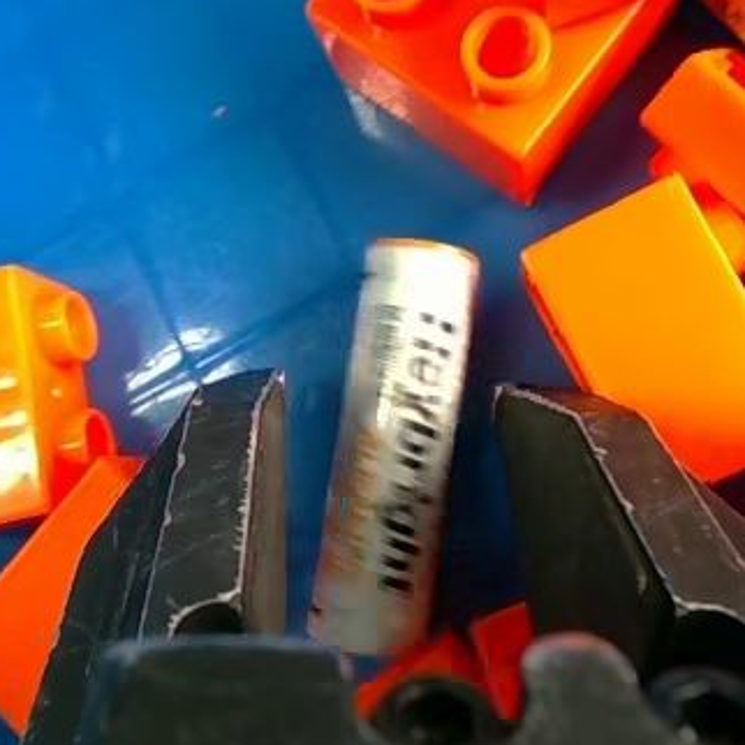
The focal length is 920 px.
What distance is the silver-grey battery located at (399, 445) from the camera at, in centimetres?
In this image, the depth of the silver-grey battery located at (399, 445) is roughly 9.9 cm.
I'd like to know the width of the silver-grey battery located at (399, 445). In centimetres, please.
The true width of the silver-grey battery located at (399, 445) is 1.3 cm.
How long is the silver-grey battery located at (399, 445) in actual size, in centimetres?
At its longest, the silver-grey battery located at (399, 445) measures roughly 4.6 cm.
